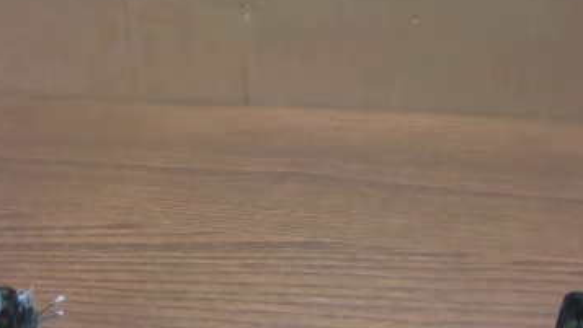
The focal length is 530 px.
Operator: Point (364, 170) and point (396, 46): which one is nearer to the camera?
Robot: point (364, 170)
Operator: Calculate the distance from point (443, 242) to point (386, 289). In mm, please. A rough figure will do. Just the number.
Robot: 72
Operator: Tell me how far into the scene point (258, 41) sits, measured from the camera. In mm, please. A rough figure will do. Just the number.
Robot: 620
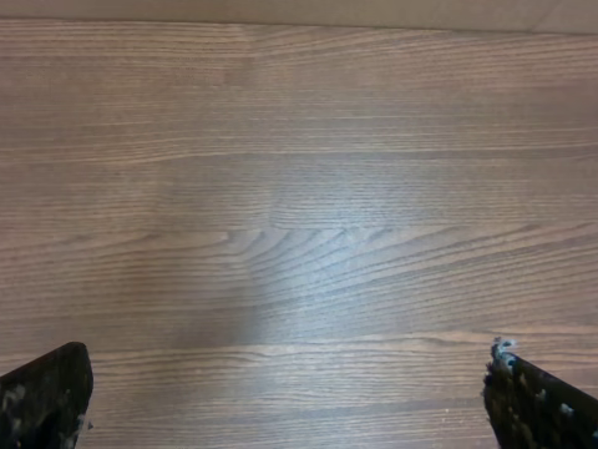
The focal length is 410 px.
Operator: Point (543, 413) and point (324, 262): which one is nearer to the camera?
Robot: point (543, 413)
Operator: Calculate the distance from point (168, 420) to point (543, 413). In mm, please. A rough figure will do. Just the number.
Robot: 415
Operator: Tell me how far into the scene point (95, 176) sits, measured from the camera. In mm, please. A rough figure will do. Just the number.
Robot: 442
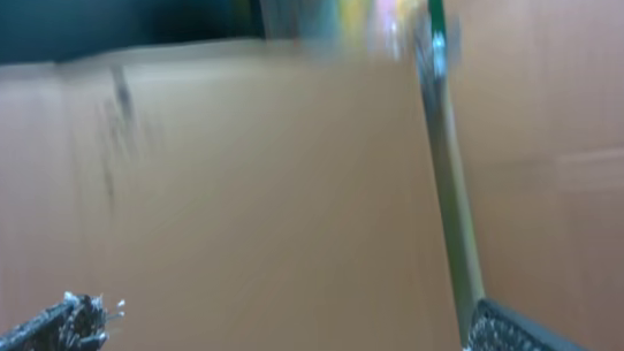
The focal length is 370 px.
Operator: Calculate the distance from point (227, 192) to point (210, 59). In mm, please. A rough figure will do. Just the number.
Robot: 261
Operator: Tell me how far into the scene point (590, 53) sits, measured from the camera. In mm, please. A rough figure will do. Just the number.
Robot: 530
